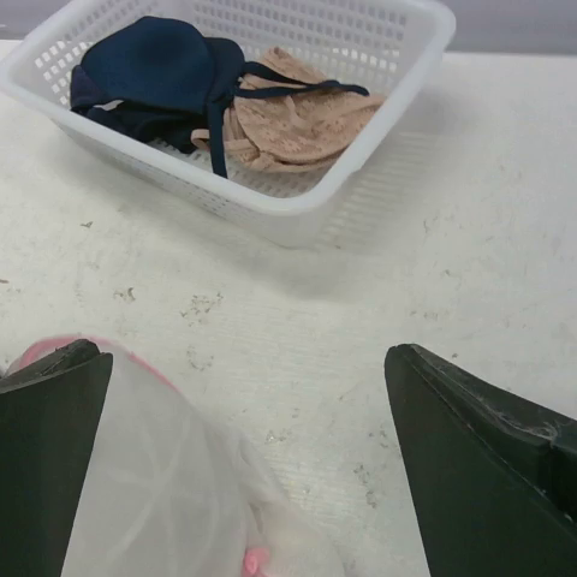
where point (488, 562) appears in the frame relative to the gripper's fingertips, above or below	below
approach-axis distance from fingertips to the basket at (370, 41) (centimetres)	40.7
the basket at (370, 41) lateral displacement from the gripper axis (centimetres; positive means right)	11.2
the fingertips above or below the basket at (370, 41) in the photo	below
